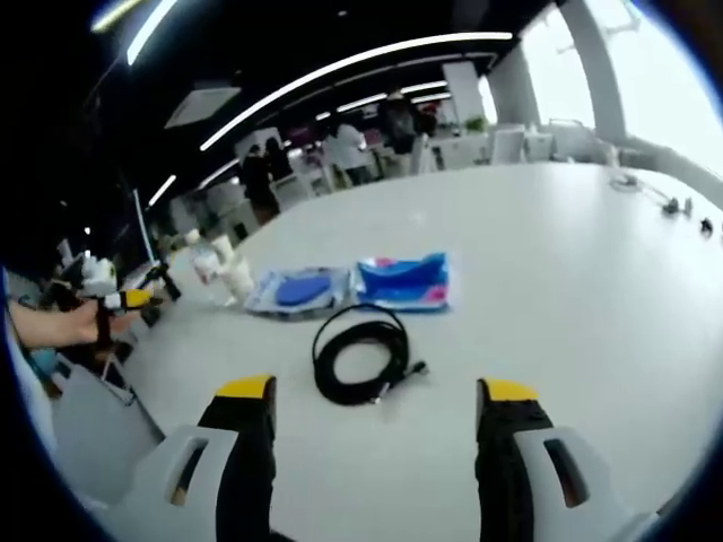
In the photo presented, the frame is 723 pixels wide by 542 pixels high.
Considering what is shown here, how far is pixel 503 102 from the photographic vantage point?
11.960 ft

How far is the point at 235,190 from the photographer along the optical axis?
4227mm

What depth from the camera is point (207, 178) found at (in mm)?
3899

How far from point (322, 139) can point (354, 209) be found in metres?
3.130

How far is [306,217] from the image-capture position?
88.5 cm

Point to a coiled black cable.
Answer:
(362,353)

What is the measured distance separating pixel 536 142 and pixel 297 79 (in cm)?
399.5

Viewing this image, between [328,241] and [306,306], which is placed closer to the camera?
[306,306]

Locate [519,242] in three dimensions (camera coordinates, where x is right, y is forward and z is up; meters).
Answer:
(0.242, 0.341, 0.055)

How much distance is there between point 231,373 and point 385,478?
9.76 inches

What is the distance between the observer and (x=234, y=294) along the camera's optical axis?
0.413 m

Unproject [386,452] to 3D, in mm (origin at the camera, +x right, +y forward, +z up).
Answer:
(11, 151, -139)

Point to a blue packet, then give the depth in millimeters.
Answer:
[404,280], 312 millimeters

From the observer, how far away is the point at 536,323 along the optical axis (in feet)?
0.678

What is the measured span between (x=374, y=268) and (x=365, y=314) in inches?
2.65

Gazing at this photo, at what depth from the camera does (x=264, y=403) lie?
0.078 m

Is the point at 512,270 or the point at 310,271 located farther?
the point at 310,271

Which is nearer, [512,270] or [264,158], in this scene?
[512,270]

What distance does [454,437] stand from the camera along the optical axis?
14.5cm
